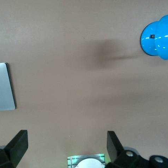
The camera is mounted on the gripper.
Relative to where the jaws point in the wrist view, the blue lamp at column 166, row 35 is 164 mm up.
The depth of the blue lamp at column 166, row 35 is 344 mm.
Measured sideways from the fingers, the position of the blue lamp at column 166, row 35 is 240 mm right.
